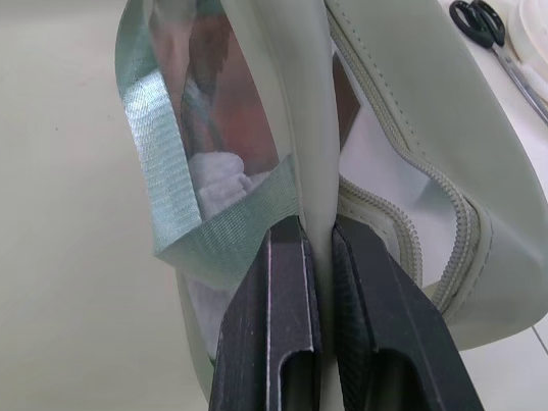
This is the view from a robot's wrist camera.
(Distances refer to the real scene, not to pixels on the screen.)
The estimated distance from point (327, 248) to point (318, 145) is 2.2 centimeters.
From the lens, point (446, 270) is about 8.9 centimeters away.
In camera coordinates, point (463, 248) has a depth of 8.8 centimeters.
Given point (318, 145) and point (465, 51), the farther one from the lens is point (465, 51).
